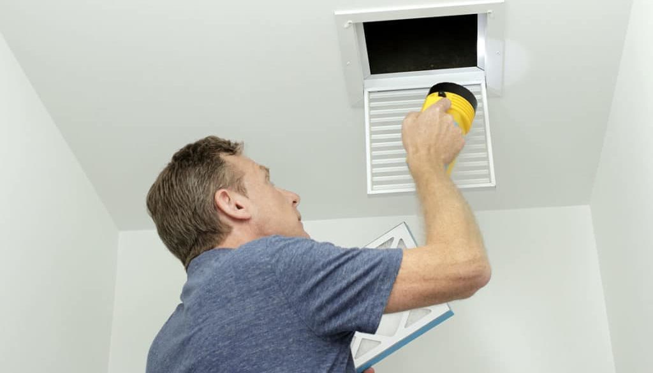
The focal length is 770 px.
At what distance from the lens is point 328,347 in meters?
1.22

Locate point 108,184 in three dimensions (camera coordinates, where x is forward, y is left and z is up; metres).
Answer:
(2.35, 0.66, 0.01)

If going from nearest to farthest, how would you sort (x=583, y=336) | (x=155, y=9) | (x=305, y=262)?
(x=305, y=262) < (x=155, y=9) < (x=583, y=336)

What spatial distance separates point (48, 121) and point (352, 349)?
1.04m

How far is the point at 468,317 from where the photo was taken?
7.50ft

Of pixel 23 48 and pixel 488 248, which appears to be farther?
pixel 488 248

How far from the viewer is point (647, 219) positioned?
184cm

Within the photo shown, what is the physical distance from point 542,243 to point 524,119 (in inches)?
18.3

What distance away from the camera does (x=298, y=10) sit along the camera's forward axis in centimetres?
183

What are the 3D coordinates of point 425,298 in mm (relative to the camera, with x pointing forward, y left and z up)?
(1210, -155, -176)

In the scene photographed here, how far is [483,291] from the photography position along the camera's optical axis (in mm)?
2326

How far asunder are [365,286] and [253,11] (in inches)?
35.6

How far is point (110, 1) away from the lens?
6.07 feet

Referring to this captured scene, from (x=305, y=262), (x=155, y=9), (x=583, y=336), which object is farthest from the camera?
(x=583, y=336)

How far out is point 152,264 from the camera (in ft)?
8.16

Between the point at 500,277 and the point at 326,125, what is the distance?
715 millimetres

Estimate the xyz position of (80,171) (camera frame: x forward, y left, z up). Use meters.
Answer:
(2.29, 0.73, 0.05)

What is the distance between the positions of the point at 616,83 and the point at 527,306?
0.71m

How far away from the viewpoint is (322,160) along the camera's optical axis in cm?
226

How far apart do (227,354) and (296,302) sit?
134mm

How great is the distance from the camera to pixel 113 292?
96.3 inches

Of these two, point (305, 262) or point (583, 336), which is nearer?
point (305, 262)

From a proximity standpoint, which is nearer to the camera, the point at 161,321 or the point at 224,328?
the point at 224,328
